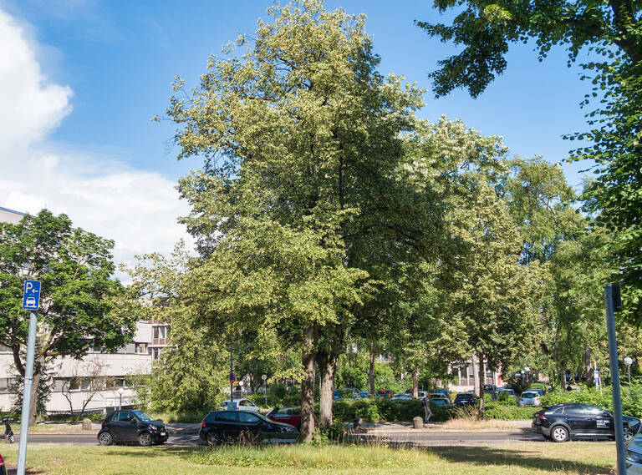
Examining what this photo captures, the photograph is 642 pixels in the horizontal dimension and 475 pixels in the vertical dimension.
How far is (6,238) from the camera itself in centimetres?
3550

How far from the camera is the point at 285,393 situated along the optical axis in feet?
186

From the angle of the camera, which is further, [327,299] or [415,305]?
[415,305]

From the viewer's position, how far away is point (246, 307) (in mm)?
15719

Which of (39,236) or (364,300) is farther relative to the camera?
(39,236)

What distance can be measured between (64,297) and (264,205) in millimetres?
23056

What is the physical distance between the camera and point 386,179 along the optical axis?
1802cm

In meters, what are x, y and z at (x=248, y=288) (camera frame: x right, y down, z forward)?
(-2.09, 1.47, 14.90)

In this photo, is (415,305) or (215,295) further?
(415,305)

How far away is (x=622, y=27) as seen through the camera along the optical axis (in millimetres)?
12125

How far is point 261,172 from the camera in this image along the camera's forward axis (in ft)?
60.1

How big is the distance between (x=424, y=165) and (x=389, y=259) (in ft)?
12.6

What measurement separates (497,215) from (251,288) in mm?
24073

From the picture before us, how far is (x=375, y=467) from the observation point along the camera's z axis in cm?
1434

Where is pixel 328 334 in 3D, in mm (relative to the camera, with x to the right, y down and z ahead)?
(253, 3447, 18344)

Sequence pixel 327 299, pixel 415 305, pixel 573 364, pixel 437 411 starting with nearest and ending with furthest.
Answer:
pixel 327 299 < pixel 415 305 < pixel 437 411 < pixel 573 364

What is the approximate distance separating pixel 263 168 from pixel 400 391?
171 feet

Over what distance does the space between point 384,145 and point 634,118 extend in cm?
849

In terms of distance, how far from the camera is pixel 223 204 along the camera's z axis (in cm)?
1834

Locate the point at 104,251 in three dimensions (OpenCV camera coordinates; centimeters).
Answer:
(-1600, 105, 3806)

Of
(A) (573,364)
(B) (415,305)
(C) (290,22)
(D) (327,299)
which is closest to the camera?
(D) (327,299)

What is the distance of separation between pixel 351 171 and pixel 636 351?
183 feet

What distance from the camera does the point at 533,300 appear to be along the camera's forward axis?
3688 cm
